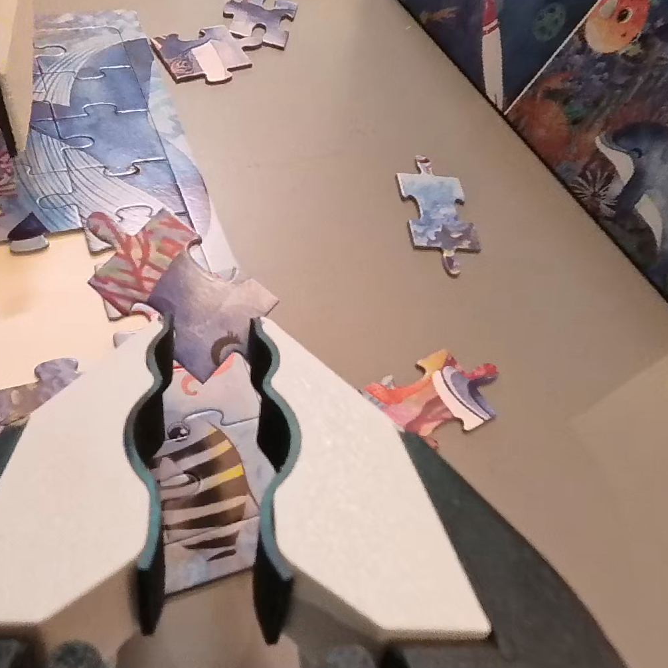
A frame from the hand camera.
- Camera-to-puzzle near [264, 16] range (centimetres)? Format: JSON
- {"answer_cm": 33.1}
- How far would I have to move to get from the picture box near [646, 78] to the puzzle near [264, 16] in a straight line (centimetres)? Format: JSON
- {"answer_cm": 19.9}
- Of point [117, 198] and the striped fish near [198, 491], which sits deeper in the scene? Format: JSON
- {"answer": "point [117, 198]"}
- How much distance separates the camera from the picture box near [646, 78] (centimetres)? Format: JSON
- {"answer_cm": 29.3}
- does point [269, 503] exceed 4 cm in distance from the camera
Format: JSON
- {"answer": true}
